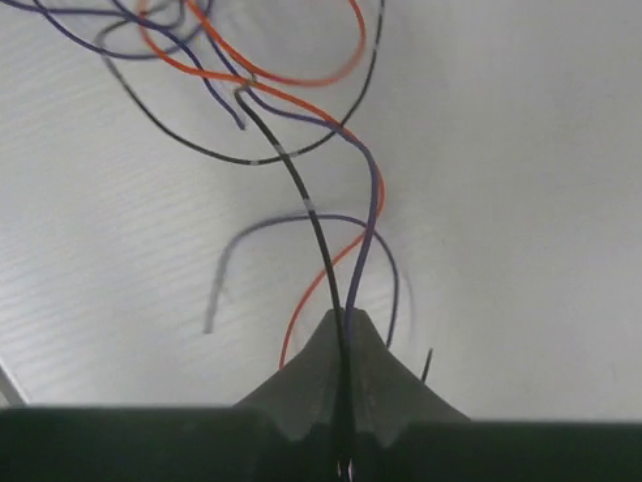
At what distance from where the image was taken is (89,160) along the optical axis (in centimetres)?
22.3

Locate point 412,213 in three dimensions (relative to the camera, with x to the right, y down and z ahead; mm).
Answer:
(42, -13, 231)

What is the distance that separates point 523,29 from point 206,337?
0.642 feet

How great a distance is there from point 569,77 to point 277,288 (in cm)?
15.9

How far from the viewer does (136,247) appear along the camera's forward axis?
9.14 inches

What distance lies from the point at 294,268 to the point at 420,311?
6.4 cm

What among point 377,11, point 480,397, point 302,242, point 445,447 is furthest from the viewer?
point 480,397

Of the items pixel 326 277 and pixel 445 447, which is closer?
pixel 445 447

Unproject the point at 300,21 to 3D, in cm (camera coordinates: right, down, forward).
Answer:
(-0.8, -8.9, 21.1)

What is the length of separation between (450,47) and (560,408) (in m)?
0.188

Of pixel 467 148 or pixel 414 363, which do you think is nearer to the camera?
pixel 467 148

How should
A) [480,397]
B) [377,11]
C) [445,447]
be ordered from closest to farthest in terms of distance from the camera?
[445,447] → [377,11] → [480,397]

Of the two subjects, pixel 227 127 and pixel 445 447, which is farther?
pixel 227 127

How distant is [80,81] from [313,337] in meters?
0.160

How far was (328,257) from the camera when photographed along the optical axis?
23.0cm

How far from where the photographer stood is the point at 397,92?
0.716ft

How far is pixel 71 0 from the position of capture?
0.209 m

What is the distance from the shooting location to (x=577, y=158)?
226mm

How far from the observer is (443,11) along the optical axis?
21.1 cm

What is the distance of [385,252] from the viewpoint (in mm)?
234

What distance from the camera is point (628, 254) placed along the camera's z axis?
23.7 centimetres

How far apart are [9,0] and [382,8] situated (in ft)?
0.480

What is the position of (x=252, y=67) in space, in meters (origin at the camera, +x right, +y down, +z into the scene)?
(-0.028, -0.071, 0.215)
